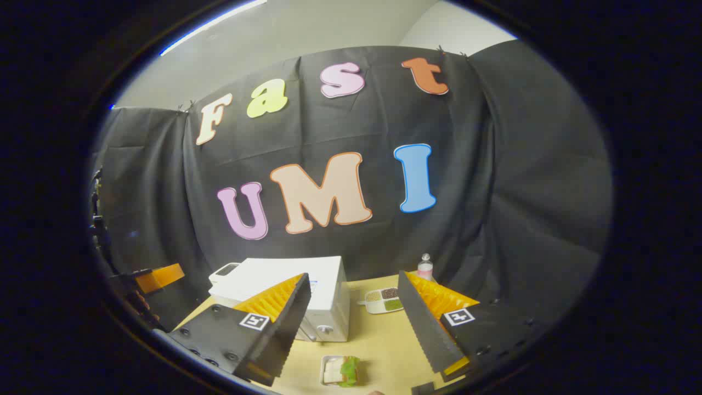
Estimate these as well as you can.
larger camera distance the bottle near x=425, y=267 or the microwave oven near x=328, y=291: The bottle.
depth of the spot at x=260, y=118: 608 mm.
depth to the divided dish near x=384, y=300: 576 mm.
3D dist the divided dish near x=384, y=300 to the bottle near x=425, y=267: 215 mm.
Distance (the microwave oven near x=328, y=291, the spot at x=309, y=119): 669 mm.
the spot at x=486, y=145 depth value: 585 mm.
